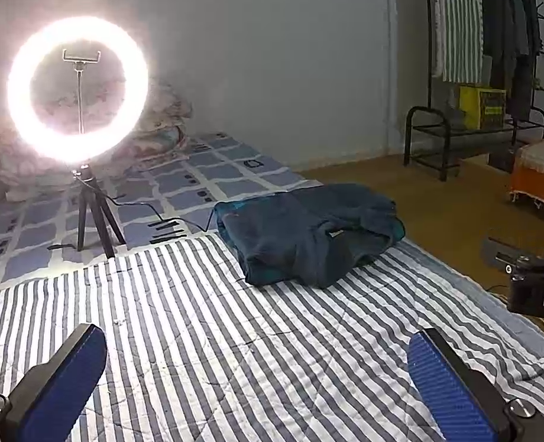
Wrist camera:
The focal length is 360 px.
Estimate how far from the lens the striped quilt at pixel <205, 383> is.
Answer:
0.40 meters
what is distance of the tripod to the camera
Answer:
0.55 meters
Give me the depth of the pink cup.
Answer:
Not in this picture
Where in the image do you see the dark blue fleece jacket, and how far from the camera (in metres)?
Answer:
<313, 239>, 0.59 meters
